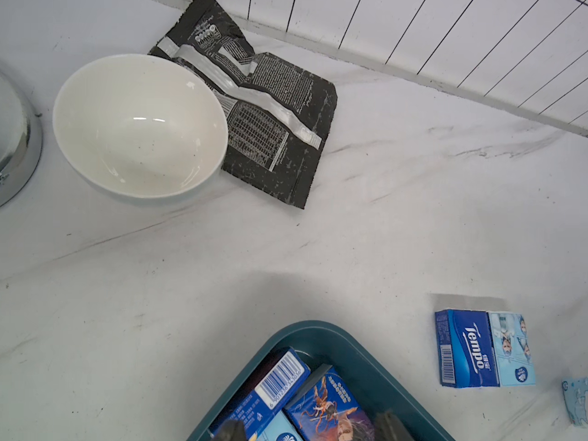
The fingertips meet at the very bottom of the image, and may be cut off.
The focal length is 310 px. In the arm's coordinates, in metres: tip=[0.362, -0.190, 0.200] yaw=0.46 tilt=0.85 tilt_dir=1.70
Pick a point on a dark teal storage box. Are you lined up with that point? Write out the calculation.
Dark teal storage box: at (323, 332)
Spot straight below the gripper: (237, 394)
Error right in the picture ≈ 0.061 m
Error up in the picture ≈ 0.039 m
Picture right, in the arm's axes = (cos(yaw), sin(yaw)) = (cos(0.46), sin(0.46)) = (0.896, 0.444)
Picture up, in the arm's axes = (-sin(yaw), cos(yaw)) = (-0.444, 0.896)
Move = error right * picture right + error up * picture up = 0.061 * (0.896, 0.444) + 0.039 * (-0.444, 0.896) = (0.037, 0.062) m
Target = tip + move = (0.362, -0.190) + (0.037, 0.062) = (0.399, -0.128) m
Length of the move = sqrt(0.037^2 + 0.062^2) = 0.072 m
Lined up (within 0.02 m)? 0.072 >= 0.02, so no
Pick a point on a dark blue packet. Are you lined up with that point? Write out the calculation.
Dark blue packet: at (466, 348)
Spot straight below the gripper: (237, 394)
Error right in the picture ≈ 0.230 m
Error up in the picture ≈ 0.032 m
Picture right, in the arm's axes = (cos(yaw), sin(yaw)) = (cos(0.46), sin(0.46)) = (0.896, 0.444)
Picture up, in the arm's axes = (-sin(yaw), cos(yaw)) = (-0.444, 0.896)
Move = error right * picture right + error up * picture up = 0.230 * (0.896, 0.444) + 0.032 * (-0.444, 0.896) = (0.192, 0.131) m
Target = tip + move = (0.362, -0.190) + (0.192, 0.131) = (0.554, -0.059) m
Length of the move = sqrt(0.192^2 + 0.131^2) = 0.232 m
Lined up (within 0.02 m)? 0.232 >= 0.02, so no
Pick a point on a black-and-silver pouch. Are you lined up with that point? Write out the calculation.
Black-and-silver pouch: at (266, 107)
Spot straight below the gripper: (237, 394)
Error right in the picture ≈ 0.017 m
Error up in the picture ≈ 0.251 m
Picture right, in the arm's axes = (cos(yaw), sin(yaw)) = (cos(0.46), sin(0.46)) = (0.896, 0.444)
Picture up, in the arm's axes = (-sin(yaw), cos(yaw)) = (-0.444, 0.896)
Move = error right * picture right + error up * picture up = 0.017 * (0.896, 0.444) + 0.251 * (-0.444, 0.896) = (-0.096, 0.232) m
Target = tip + move = (0.362, -0.190) + (-0.096, 0.232) = (0.266, 0.042) m
Length of the move = sqrt((-0.096)^2 + 0.232^2) = 0.251 m
Lined up (within 0.02 m)? 0.251 >= 0.02, so no
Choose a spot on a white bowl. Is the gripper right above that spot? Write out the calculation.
White bowl: at (139, 126)
Spot straight below the gripper: (237, 394)
Error right in the picture ≈ -0.095 m
Error up in the picture ≈ 0.205 m
Picture right, in the arm's axes = (cos(yaw), sin(yaw)) = (cos(0.46), sin(0.46)) = (0.896, 0.444)
Picture up, in the arm's axes = (-sin(yaw), cos(yaw)) = (-0.444, 0.896)
Move = error right * picture right + error up * picture up = -0.095 * (0.896, 0.444) + 0.205 * (-0.444, 0.896) = (-0.176, 0.141) m
Target = tip + move = (0.362, -0.190) + (-0.176, 0.141) = (0.186, -0.049) m
Length of the move = sqrt((-0.176)^2 + 0.141^2) = 0.226 m
Lined up (within 0.02 m)? 0.226 >= 0.02, so no
